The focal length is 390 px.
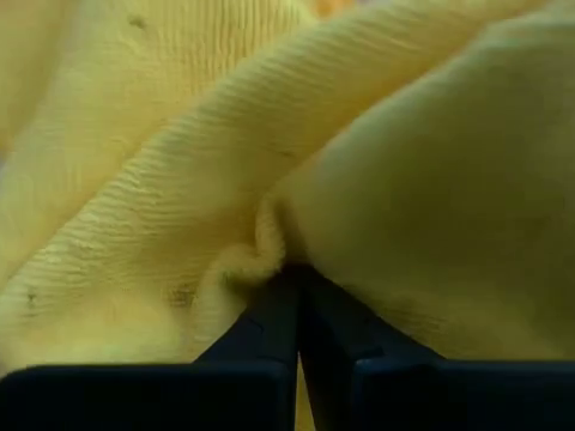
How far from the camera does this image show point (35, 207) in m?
0.099

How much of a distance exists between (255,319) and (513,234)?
62 mm

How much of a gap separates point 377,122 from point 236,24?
0.190ft

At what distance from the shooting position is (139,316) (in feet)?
0.320

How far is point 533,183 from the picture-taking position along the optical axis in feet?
0.284

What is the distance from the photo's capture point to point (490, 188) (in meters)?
0.089

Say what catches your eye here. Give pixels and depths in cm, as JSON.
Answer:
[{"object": "yellow towel", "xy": [173, 205], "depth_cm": 9.4}]

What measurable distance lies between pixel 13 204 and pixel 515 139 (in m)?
0.122

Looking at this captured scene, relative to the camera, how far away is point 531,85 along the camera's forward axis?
7.9 cm

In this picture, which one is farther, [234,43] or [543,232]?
[234,43]

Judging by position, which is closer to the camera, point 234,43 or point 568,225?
point 568,225

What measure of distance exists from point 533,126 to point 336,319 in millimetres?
56

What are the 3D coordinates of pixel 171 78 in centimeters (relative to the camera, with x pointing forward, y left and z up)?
(11.5, 3.5, 4.1)

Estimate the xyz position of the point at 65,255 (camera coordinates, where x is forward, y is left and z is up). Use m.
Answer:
(0.088, 0.052, -0.009)

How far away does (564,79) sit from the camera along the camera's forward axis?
0.078 metres

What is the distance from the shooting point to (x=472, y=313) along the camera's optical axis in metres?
0.098

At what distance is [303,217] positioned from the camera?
0.095 m

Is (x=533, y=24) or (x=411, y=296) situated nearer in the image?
(x=533, y=24)
